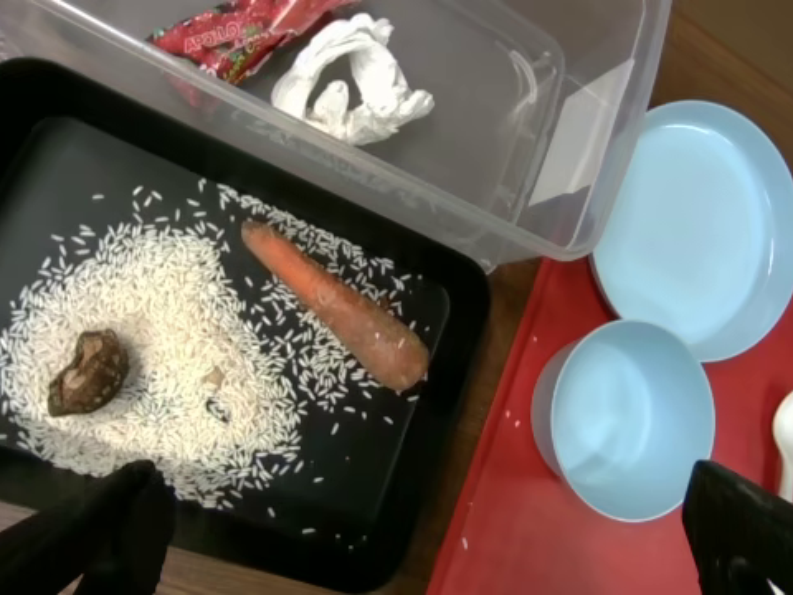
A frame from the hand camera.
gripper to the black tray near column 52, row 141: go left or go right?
left
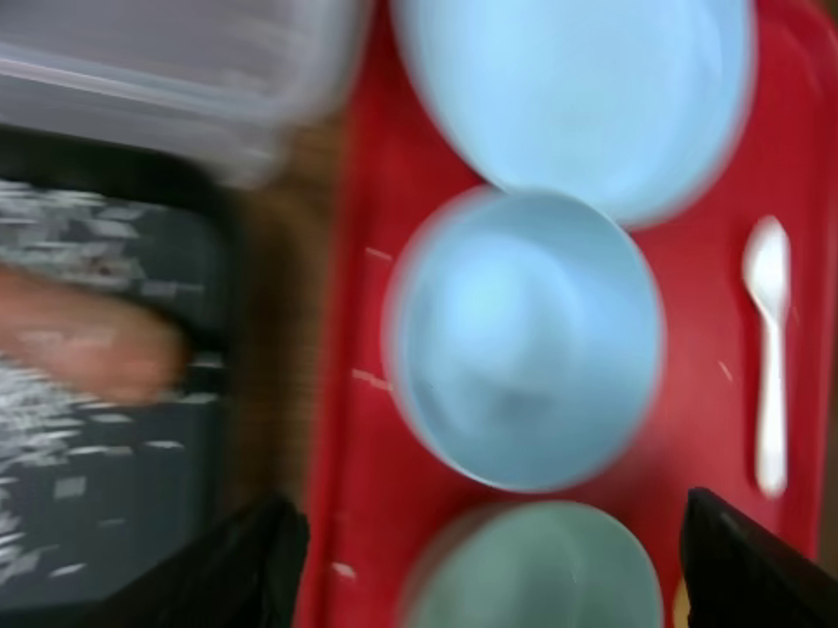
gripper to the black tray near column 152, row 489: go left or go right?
left
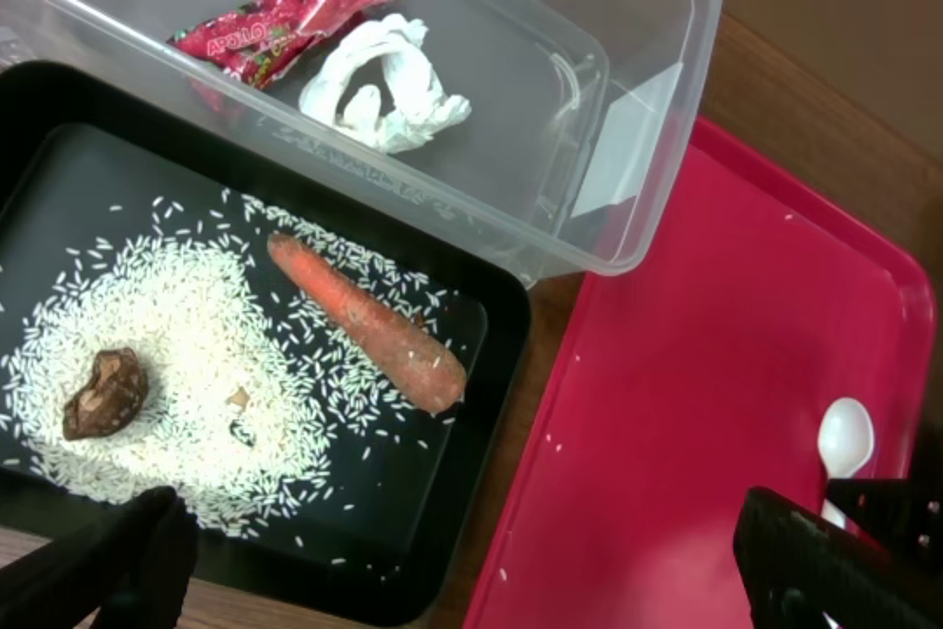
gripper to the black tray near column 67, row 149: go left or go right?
left
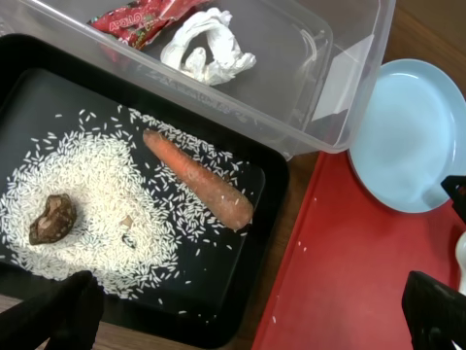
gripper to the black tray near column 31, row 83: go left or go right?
left
